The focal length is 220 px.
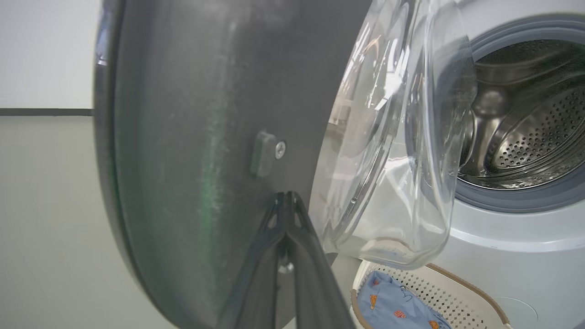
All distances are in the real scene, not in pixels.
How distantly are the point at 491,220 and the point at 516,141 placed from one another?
333 mm

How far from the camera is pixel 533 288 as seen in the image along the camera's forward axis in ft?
1.370

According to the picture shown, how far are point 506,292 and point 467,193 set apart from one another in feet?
0.773

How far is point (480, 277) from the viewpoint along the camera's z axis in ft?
1.546

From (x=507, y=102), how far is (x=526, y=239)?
0.374m

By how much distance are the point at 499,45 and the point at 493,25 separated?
31 mm

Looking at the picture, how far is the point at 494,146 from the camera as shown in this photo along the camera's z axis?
0.640m

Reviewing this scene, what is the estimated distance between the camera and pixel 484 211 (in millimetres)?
440

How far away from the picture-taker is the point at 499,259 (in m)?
0.436

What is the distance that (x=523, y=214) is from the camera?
0.406 metres

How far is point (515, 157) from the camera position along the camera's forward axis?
0.621 m

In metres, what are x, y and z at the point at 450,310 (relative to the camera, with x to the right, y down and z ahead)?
(0.361, 0.342, 0.493)

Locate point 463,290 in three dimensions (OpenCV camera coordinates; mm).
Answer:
(374, 287, 474)

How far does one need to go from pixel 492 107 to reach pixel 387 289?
566 mm

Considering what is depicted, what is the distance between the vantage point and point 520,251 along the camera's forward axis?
0.411 m

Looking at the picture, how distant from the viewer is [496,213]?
0.431 m

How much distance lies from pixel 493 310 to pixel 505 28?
20.52 inches

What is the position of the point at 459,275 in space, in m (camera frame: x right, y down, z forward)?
(0.380, 0.264, 0.495)
